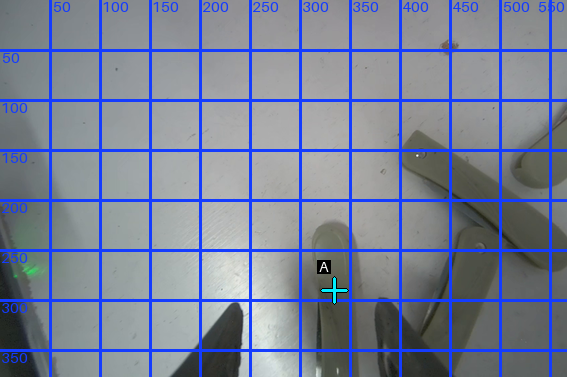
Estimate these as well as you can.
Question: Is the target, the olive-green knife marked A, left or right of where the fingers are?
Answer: right

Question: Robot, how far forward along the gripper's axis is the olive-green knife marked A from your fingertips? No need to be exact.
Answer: around 3 centimeters

